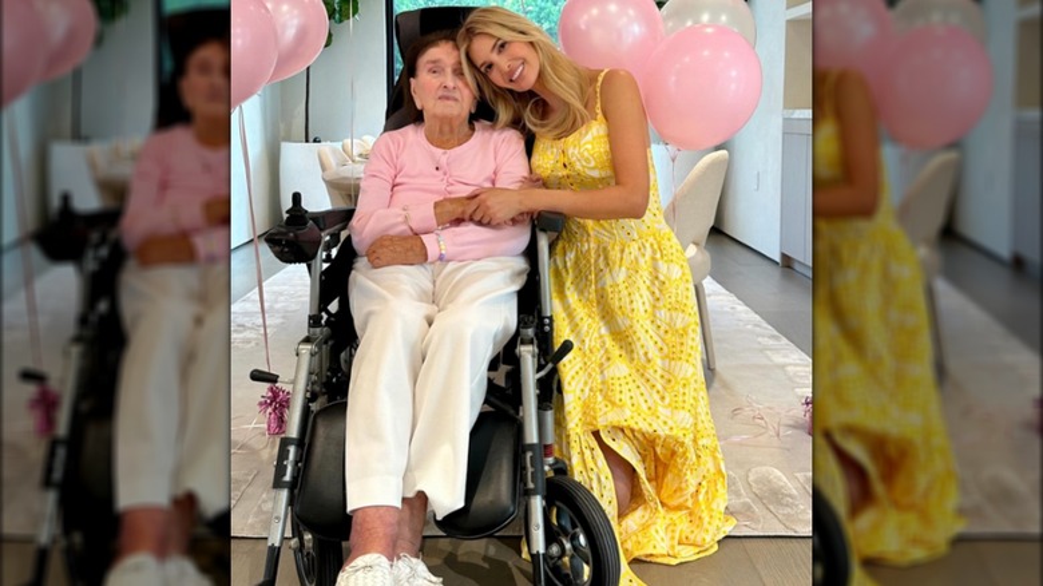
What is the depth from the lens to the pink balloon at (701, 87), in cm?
221.3
